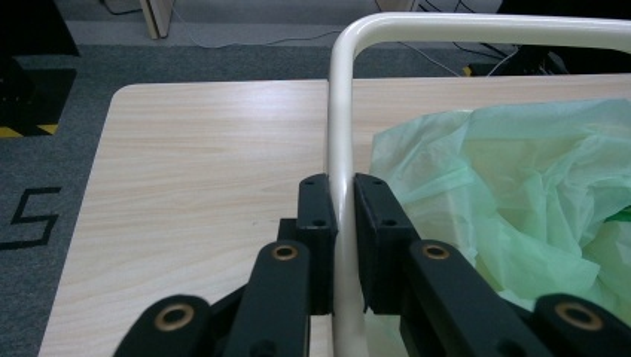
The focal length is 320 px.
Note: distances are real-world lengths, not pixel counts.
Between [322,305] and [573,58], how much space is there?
1.726 meters

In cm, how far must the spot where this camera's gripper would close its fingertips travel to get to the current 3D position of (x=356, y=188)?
1.5

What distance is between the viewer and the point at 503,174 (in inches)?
8.31

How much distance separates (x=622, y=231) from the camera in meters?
0.200

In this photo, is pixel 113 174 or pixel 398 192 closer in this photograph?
pixel 398 192

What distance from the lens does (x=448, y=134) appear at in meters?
0.174

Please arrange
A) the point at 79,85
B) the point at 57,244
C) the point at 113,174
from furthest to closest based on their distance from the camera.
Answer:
1. the point at 79,85
2. the point at 57,244
3. the point at 113,174

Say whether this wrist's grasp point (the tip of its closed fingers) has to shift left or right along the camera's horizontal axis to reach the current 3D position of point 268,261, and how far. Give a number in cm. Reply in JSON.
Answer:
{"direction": "left", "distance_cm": 2.0}

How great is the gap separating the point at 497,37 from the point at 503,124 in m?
0.057

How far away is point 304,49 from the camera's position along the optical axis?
5.062 ft

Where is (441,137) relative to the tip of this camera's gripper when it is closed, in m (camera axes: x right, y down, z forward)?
(0.060, -0.029, 0.064)

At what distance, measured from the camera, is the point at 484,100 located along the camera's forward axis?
44.1 cm

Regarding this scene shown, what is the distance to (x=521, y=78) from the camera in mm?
481

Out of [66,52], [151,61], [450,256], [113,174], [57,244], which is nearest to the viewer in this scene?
[450,256]

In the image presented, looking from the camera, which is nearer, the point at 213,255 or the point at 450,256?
the point at 450,256

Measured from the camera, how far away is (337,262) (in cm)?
9.0

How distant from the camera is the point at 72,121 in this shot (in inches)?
44.95

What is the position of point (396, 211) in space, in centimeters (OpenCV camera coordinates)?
(2.1, 0.9, 8.2)

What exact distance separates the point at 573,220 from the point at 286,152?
0.826 feet

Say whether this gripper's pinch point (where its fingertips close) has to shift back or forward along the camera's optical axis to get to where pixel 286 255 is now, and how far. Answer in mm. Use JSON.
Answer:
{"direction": "back", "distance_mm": 40}

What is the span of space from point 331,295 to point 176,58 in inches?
61.51

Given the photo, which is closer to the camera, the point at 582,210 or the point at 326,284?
the point at 326,284

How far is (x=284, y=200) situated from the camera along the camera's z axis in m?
0.318

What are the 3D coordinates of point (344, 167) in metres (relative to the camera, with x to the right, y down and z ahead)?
(0.010, -0.004, 0.106)

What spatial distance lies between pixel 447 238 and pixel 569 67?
1646 mm

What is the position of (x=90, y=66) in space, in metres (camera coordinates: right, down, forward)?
(-0.924, -0.465, 1.318)

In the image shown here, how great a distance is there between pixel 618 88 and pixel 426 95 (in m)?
0.320
